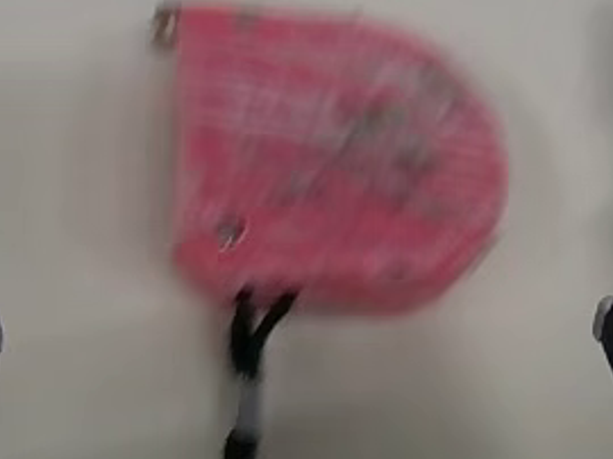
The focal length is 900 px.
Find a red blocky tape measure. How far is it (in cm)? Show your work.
Pixel: (341, 162)
Endpoints: (177, 147), (505, 178)
Span in the image = √((505 − 177)² + (178 − 147)²) = 329 px
True span ≈ 5.5 cm
Distance = focal length × true span ÷ span in the image = 900 × 5.5 ÷ 329 = 15.0 cm
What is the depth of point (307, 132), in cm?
14.9
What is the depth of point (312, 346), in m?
0.136
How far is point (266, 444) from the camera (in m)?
0.126
